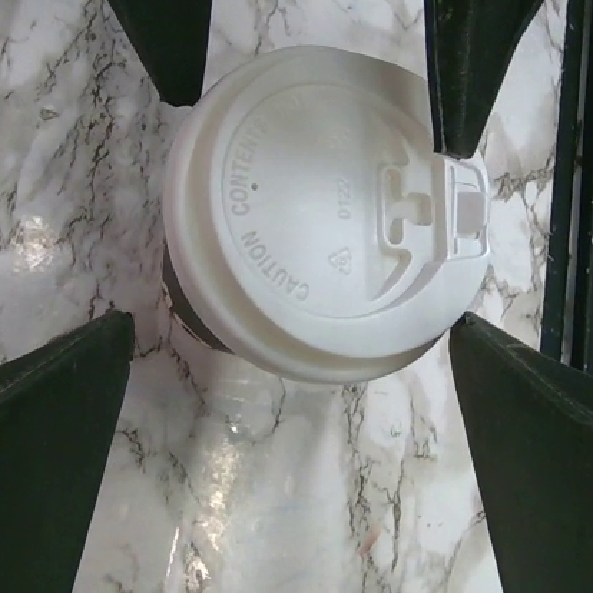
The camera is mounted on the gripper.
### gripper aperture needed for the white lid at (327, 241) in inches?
3.3

